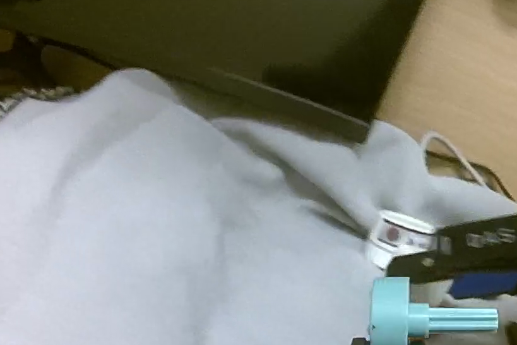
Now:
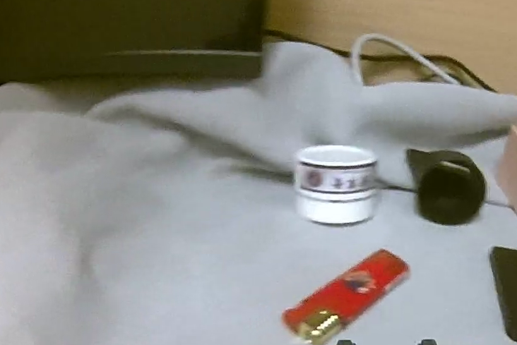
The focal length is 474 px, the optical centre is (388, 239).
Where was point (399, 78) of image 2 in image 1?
[449, 174]
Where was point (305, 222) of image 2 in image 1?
[374, 269]
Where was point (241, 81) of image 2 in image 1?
[345, 142]
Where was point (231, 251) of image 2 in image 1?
[320, 272]
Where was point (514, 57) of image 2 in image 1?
out of view
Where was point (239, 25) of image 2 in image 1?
[359, 97]
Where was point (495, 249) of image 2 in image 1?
[511, 323]
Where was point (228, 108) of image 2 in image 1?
[329, 160]
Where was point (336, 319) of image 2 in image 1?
hidden
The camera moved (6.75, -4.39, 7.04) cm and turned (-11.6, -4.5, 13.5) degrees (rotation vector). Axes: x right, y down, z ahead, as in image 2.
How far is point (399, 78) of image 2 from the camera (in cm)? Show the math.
Same point in image 1: (449, 174)
Lens distortion: too large to triangulate
Depth ≈ 47.2 cm
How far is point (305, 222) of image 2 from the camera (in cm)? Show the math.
Same point in image 1: (374, 269)
Lens distortion: small
With the camera's turn undone = (374, 269) rotated by (11.6, 4.5, -13.5) degrees = (407, 171)
Parallax in x = 407 - 305 = 102 px
Pixels from centre = 407 - 388 = 19 px
Depth = (focal length * move right - pixels from centre * move ahead) / parallax = (474 * 6.75 - 19 * 7.04) / 102 = (3199.5 - 133.76) / 102 = 3065.74 / 102 = 30.1 cm
